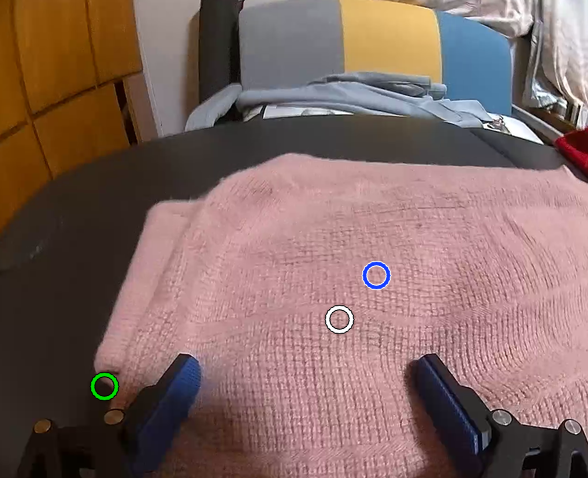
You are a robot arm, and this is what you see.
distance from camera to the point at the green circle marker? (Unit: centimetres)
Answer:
approx. 11.2 cm
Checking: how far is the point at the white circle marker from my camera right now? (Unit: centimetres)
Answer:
approx. 11.2 cm
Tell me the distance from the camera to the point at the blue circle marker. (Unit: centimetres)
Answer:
approx. 12.8 cm
